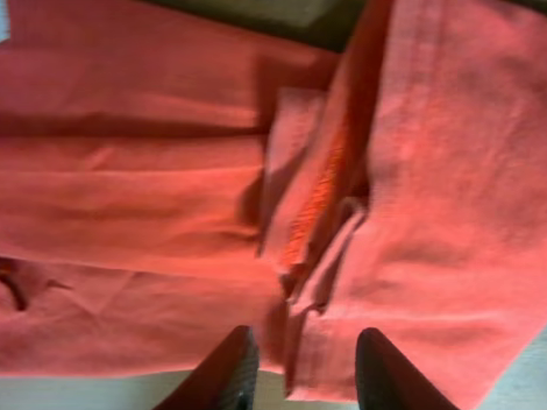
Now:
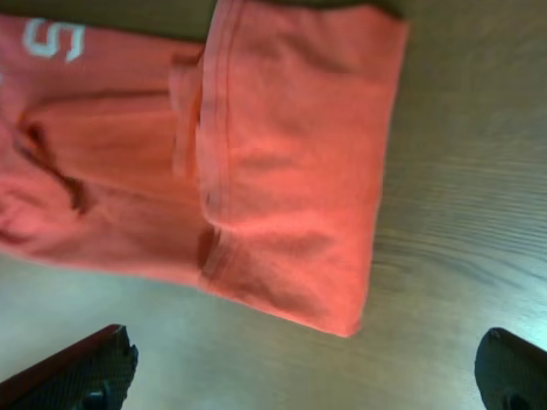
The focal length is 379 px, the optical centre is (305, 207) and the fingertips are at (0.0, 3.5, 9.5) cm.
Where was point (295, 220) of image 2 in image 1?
[451, 316]
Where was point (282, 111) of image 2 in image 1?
[500, 193]
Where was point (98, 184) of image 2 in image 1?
[62, 264]
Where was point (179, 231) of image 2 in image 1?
[231, 316]
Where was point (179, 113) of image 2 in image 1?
[295, 176]
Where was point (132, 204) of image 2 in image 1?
[134, 286]
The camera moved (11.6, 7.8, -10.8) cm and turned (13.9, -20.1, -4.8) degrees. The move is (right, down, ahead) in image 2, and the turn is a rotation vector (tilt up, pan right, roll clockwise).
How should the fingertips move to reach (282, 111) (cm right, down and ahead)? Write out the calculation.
Match in image 1: (500, 193)
Lens distortion: small
With the camera's turn undone = (500, 193) rotated by (-13.9, 20.1, 4.8) degrees = (724, 327)
Disparity in x = 724 - 282 = 442 px
Pixels from centre = 724 - 305 = 419 px
Depth = (focal length * move right - pixels from centre * move ahead) / disparity = (379 * 11.6 - 419 * (-10.8)) / 442 = (4396.4 - (-4525.2)) / 442 = 8921.6 / 442 = 20.2 cm
Right of the camera = (x - centre x) * depth / focal length = (282 - 305) * 20.2 / 379 = -1.2 cm
Down from the camera = (y - centre y) * depth / focal length = (111 - 207) * 20.2 / 379 = -5.1 cm
From the fingertips = (right, down, depth) - fingertips = (-1.2, -5.1, 20.2) - (0.0, 3.5, 9.5) = (-1.2, -8.6, 10.7) cm
Between the fingers? no
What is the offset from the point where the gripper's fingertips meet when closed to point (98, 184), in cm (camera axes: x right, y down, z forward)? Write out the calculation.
Match in image 1: (62, 264)
Lens distortion: small
With the camera's turn undone = (62, 264) rotated by (-13.9, 20.1, 4.8) degrees = (206, 334)
Disparity in y = 334 - 184 = 150 px
Pixels from centre = 334 - 207 = 127 px
Depth = (focal length * move down - pixels from centre * move ahead) / disparity = (379 * 7.8 - 127 * (-10.8)) / 150 = (2956.2 - (-1371.6)) / 150 = 4327.8 / 150 = 28.9 cm
Right of the camera = (x - centre x) * depth / focal length = (98 - 305) * 28.9 / 379 = -15.8 cm
Down from the camera = (y - centre y) * depth / focal length = (184 - 207) * 28.9 / 379 = -1.8 cm
From the fingertips = (right, down, depth) - fingertips = (-15.8, -1.8, 28.9) - (0.0, 3.5, 9.5) = (-15.8, -5.3, 19.4) cm
Between the fingers? no
